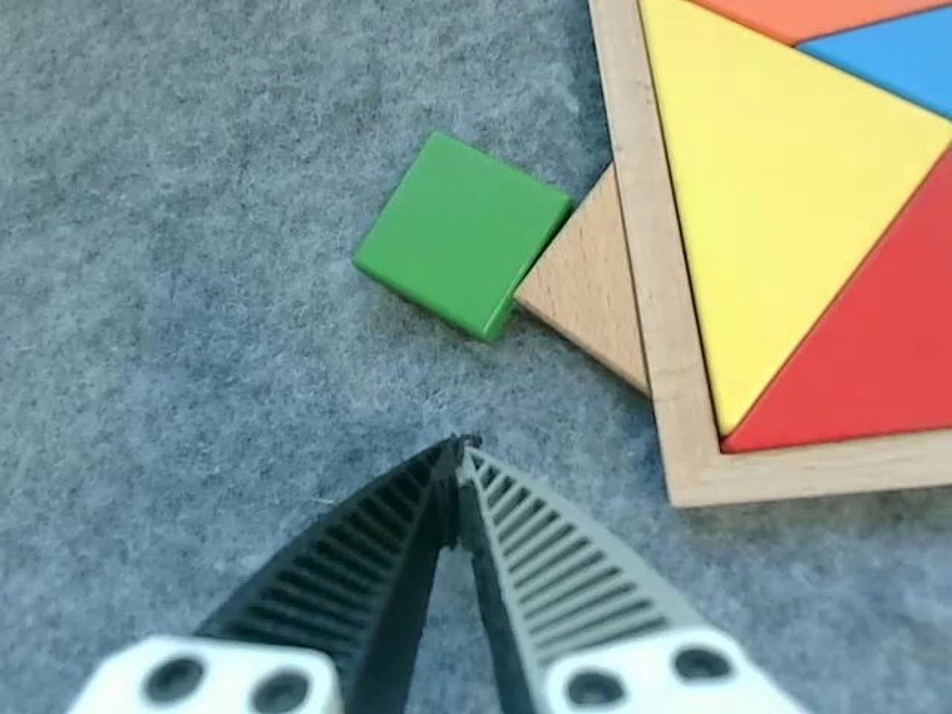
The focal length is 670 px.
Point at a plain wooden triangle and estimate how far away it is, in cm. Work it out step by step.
Position in the image: (594, 284)
Endpoints: (515, 297), (631, 279)
Apparent size = sqrt((631 - 515)^2 + (297 - 279)^2) = 117 px
Physical size: about 2.4 cm
Distance from the camera = focal length * physical size / apparent size = 670 * 2.4 / 117 = 13.7 cm
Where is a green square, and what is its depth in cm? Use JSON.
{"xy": [463, 232], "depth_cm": 14.5}
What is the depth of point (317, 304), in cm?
16.4
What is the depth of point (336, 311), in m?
0.162
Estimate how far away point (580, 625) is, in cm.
8.4
